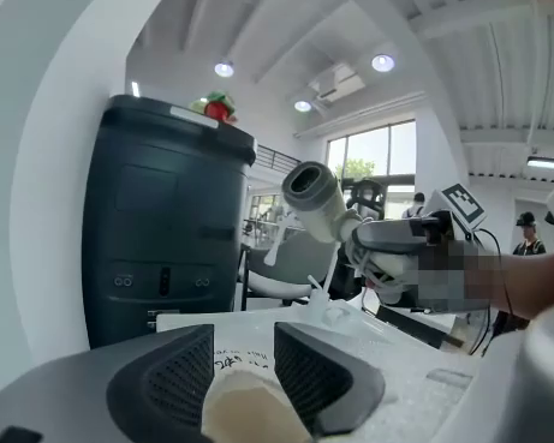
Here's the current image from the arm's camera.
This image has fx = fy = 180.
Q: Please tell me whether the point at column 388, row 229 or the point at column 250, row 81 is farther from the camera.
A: The point at column 250, row 81.
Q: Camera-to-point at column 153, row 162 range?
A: ~0.401 metres.
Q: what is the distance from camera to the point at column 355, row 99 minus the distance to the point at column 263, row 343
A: ~4.713 metres.
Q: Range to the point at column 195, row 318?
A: ~0.379 metres.
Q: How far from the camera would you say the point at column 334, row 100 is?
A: ~5.668 metres.
